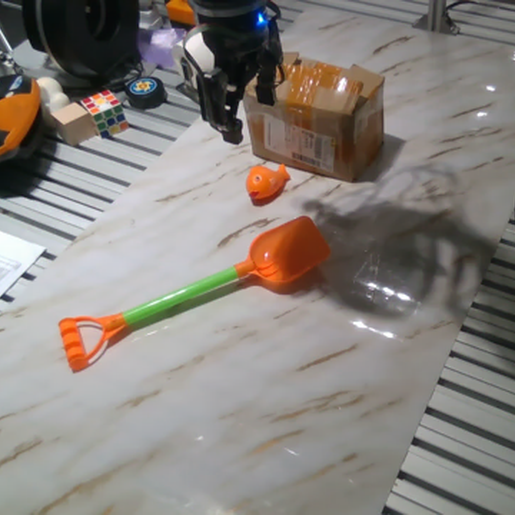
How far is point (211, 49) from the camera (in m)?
0.73
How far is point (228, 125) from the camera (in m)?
0.79
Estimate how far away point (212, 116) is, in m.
0.76
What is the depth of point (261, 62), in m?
0.78
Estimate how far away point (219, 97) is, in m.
0.74
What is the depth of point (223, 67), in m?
0.74
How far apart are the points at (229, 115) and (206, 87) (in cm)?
4.8
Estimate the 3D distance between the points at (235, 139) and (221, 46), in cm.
12.0
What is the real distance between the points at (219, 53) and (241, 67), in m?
0.03
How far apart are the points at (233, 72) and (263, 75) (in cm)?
8.9
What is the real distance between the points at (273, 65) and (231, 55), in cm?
11.4
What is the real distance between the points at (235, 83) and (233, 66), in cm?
2.3
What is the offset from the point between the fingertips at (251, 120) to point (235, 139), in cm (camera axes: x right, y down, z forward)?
-1.5, 3.0, -3.6
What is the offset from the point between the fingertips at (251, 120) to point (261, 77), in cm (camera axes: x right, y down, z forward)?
1.3, -5.5, 0.0
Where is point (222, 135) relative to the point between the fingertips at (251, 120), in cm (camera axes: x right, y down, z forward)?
-2.9, 2.6, -4.1
